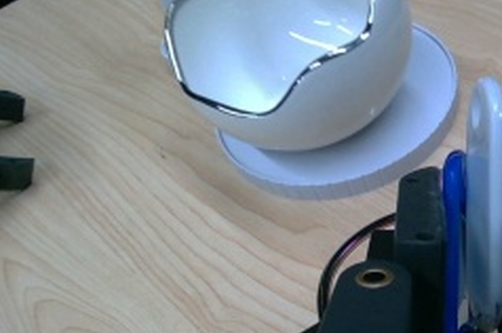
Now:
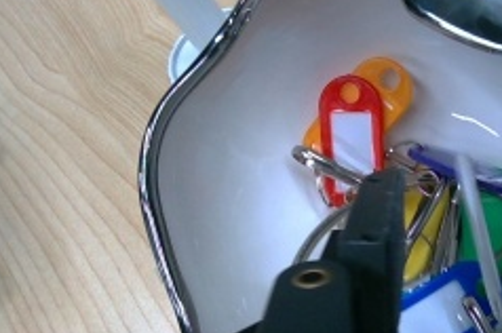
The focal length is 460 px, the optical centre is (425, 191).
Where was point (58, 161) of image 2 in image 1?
[86, 110]
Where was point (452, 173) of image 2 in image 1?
moved
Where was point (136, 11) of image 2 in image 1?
[135, 34]
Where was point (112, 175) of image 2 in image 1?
[124, 111]
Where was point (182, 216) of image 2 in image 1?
[186, 48]
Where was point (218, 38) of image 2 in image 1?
out of view
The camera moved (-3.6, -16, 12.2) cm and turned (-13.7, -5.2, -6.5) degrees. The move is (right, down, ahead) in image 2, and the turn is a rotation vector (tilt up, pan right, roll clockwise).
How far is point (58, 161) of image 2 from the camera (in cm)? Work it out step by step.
Same point in image 1: (86, 110)
Lens distortion: small
Without the rotation = (86, 110) rotated by (13.7, 5.2, 6.5) degrees = (140, -39)
Disparity in y = -39 - 161 = -200 px
Pixels from centre = -39 - 191 = -230 px
Depth = (focal length * move down - pixels from centre * move ahead) / disparity = (460 * (-16) - (-230) * 12.2) / (-200) = (-7360 - (-2806)) / (-200) = -4554 / (-200) = 22.8 cm
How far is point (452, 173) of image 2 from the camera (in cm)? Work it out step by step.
Same point in image 1: it moved, so can't triangulate
Depth: about 15.0 cm
